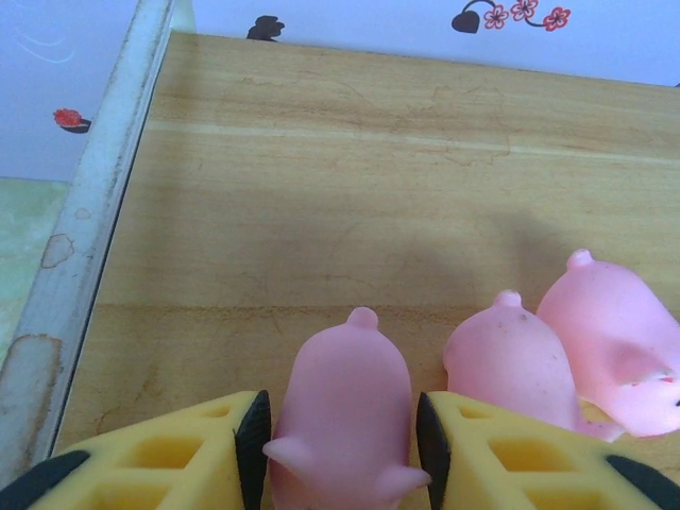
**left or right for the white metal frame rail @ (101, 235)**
left

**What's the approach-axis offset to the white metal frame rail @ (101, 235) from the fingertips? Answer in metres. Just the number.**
0.019

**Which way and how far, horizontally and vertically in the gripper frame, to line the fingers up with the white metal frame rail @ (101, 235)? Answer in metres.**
0.058 left and 0.028 up

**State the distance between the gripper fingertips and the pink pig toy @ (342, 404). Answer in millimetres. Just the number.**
14

